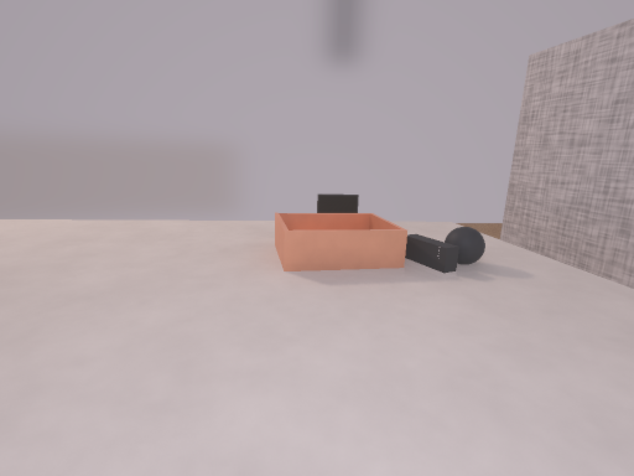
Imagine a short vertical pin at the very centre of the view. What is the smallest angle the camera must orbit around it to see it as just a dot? 77 deg
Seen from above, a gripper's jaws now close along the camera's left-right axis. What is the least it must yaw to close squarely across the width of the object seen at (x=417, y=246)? 29 deg
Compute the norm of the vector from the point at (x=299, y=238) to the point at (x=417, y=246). 7.3in
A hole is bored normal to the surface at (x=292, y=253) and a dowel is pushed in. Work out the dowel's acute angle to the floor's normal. 90 deg
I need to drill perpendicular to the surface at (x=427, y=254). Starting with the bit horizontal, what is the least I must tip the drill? 0 deg
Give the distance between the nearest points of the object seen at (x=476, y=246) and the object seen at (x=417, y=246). 0.4in
